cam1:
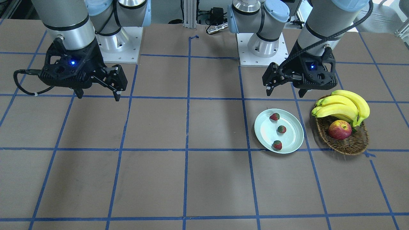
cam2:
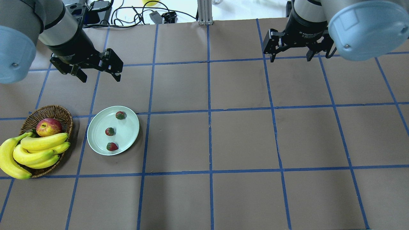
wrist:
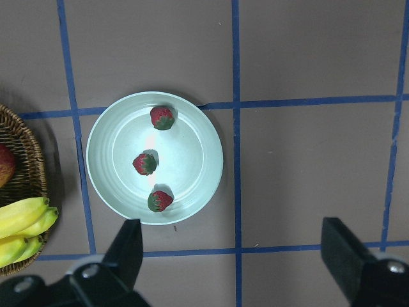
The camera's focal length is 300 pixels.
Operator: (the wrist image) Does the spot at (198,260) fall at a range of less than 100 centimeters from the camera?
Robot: Yep.
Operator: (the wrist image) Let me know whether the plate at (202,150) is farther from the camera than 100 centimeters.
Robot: Nope.
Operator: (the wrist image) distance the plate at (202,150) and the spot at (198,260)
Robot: 19.0 centimeters.
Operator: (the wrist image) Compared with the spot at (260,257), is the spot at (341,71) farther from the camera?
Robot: Nope.
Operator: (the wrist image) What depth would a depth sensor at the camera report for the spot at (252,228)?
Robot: 48.3 centimeters.
